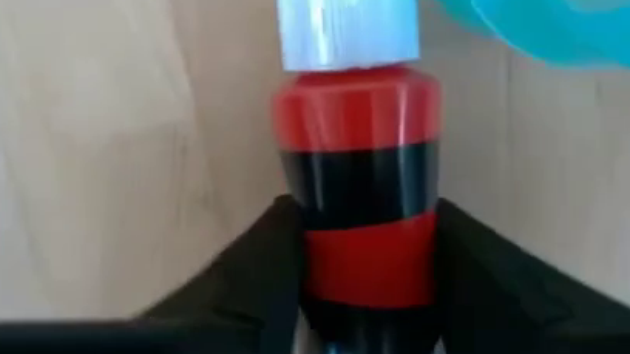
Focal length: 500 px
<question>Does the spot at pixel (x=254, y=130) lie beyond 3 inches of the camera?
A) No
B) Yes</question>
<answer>B)</answer>
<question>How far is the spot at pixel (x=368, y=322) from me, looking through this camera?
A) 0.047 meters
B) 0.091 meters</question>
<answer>B)</answer>
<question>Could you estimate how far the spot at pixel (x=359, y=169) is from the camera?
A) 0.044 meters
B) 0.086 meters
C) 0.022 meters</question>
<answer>B)</answer>
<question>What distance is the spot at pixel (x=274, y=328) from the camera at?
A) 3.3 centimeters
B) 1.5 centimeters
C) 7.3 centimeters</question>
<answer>C)</answer>
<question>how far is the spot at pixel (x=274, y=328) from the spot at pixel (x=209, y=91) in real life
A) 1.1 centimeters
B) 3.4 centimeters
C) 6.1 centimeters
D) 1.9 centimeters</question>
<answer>C)</answer>
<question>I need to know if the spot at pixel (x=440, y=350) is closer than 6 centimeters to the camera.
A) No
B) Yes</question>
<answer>A)</answer>
